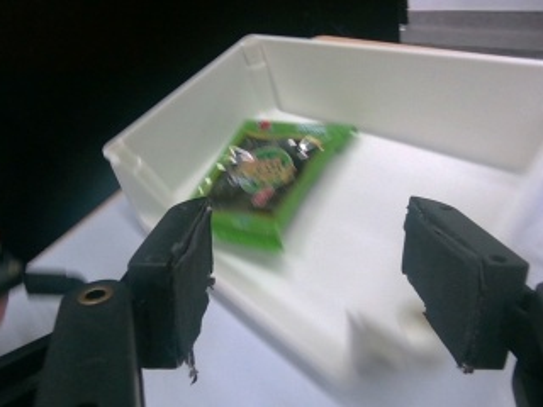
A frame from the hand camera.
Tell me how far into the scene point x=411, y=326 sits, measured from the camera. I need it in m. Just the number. 0.138
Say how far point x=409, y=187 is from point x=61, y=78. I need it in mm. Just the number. 989
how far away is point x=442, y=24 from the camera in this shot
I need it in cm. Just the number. 164.2
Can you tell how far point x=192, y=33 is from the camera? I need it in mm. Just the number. 1121
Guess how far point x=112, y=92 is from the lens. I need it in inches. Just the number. 41.4
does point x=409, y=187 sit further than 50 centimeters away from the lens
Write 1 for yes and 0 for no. 0
